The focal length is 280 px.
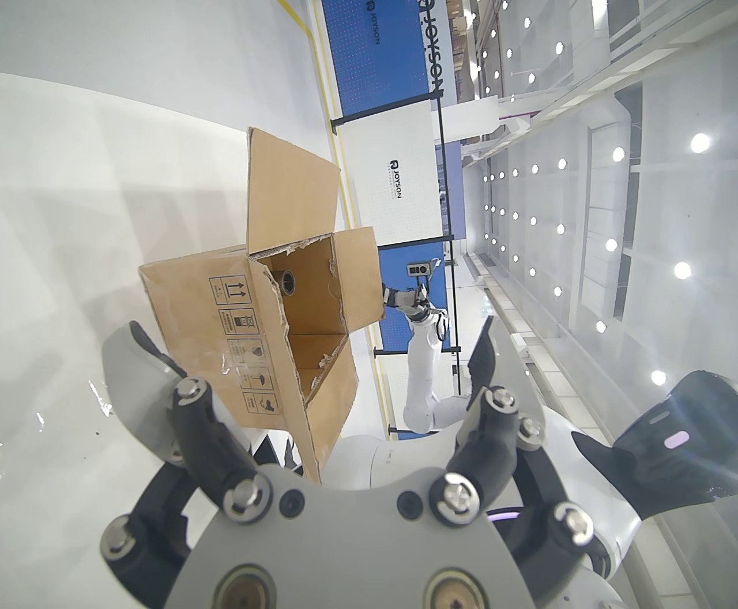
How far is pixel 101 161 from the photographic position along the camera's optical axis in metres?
0.293

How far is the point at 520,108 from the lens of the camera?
4637 mm

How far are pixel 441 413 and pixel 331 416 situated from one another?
49.5cm

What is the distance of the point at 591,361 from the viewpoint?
4.948 meters

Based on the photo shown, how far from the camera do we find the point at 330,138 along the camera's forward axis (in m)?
2.867

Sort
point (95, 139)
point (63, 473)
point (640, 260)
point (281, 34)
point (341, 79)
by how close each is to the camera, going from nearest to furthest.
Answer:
point (63, 473)
point (95, 139)
point (281, 34)
point (341, 79)
point (640, 260)

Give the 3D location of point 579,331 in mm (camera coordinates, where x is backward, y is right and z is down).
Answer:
(-5319, 4532, 440)

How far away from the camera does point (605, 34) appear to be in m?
3.471

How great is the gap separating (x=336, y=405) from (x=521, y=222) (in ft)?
26.038

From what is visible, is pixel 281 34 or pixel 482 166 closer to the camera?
pixel 281 34

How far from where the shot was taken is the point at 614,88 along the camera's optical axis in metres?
3.882

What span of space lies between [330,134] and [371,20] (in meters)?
1.074

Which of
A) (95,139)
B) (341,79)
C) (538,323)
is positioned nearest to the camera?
(95,139)

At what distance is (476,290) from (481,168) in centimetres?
315.6

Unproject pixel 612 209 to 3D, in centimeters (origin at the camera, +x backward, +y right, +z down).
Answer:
(-438.2, 438.9, -169.0)

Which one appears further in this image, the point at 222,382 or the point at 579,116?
the point at 579,116

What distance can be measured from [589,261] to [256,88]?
607.1cm

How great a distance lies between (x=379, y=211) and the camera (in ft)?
10.354

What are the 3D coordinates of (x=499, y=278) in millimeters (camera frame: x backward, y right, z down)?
(-7177, 3868, -813)

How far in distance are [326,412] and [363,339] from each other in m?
3.168

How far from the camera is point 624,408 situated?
421.1 cm

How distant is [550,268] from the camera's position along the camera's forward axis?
19.508ft

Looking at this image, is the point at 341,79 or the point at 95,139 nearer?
the point at 95,139
